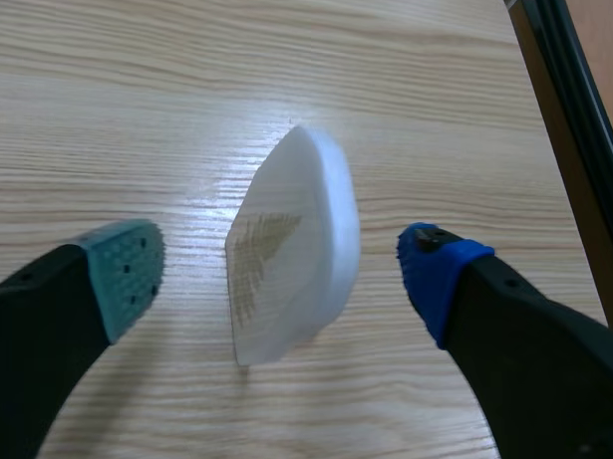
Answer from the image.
Judging by eye, pixel (x=479, y=449) is 0.185 metres from the camera.
The photo places pixel (x=270, y=89) at a depth of 0.220 metres.
Seen from the camera, of pixel (x=337, y=403) and pixel (x=410, y=200) the further one is pixel (x=410, y=200).
Depth comparison of pixel (x=48, y=130) and pixel (x=376, y=74): the farther is pixel (x=376, y=74).
From the lens, pixel (x=509, y=335) is about 0.079 metres away.
The real-world distance between pixel (x=410, y=200) and pixel (x=270, y=89) is approximately 0.102 metres.
